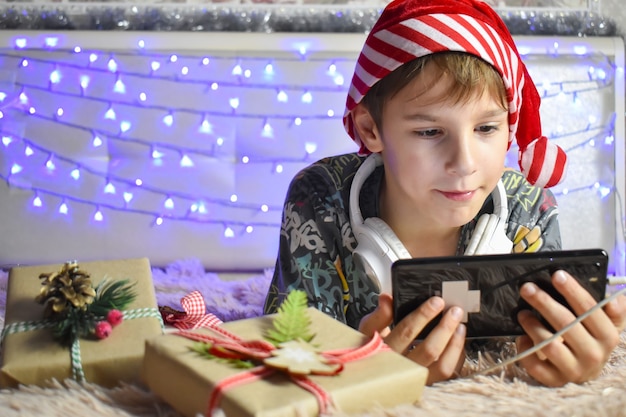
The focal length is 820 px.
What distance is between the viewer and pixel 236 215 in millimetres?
1971

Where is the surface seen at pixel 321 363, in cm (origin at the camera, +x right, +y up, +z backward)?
(1, -14, -73)

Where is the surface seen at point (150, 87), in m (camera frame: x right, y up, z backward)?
(-0.39, 0.29, -1.94)

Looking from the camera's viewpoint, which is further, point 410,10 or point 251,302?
point 251,302

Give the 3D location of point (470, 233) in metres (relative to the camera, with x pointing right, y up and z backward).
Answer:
(0.23, -0.04, -1.19)

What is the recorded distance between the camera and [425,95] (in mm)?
1048

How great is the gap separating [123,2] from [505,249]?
4.15 ft

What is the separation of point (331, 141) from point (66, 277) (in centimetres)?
114

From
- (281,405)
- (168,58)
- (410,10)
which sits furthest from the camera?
(168,58)

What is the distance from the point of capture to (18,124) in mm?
1938

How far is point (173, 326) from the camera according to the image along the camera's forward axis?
4.02ft

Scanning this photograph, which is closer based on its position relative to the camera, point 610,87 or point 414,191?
point 414,191

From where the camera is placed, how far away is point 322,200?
1242 mm

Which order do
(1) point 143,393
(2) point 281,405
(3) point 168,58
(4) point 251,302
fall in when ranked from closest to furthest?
(2) point 281,405 < (1) point 143,393 < (4) point 251,302 < (3) point 168,58

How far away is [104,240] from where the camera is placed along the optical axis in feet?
6.38

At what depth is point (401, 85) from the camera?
1076mm

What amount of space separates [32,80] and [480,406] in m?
1.49

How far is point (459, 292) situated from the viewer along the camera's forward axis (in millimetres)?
877

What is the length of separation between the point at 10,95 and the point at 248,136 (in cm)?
57

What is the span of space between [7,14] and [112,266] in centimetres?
120

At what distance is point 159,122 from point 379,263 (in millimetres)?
1010

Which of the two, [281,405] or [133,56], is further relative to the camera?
[133,56]

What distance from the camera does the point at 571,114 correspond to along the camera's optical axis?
6.73 feet
